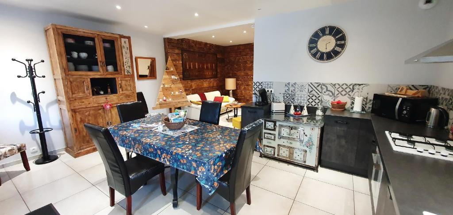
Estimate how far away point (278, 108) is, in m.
3.104
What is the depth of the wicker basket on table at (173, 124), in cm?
209.6
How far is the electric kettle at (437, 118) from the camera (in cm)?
186.9
